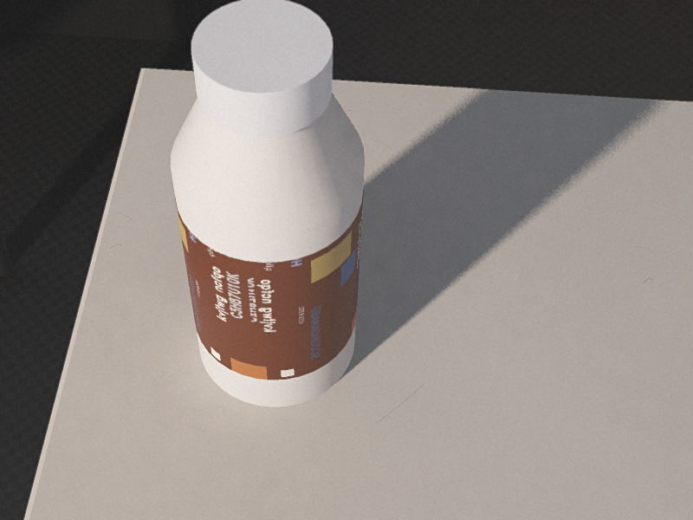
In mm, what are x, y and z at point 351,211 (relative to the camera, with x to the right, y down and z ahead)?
(1, -11, 254)

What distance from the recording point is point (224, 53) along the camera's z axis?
226 mm

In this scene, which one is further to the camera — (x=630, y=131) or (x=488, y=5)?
(x=488, y=5)

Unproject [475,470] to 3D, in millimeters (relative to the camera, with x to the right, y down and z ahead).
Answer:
(35, 58, 295)

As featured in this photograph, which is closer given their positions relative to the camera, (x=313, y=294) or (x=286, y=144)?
(x=286, y=144)

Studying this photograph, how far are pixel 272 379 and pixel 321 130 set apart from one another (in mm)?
84

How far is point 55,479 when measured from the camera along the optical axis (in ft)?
0.952

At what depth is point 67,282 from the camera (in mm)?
1101

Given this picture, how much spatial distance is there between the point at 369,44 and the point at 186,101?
98.0cm

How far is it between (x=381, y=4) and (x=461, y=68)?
0.151m

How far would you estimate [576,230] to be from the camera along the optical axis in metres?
0.347

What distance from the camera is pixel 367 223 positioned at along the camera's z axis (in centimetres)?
34.7

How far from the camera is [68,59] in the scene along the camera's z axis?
4.272 ft

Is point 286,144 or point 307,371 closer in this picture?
point 286,144

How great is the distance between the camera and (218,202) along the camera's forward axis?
0.241 metres

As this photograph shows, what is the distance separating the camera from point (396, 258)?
1.110ft

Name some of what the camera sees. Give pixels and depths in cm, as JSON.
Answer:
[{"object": "bottle", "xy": [269, 204], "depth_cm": 23.9}]

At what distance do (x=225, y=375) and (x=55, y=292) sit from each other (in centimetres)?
83.6
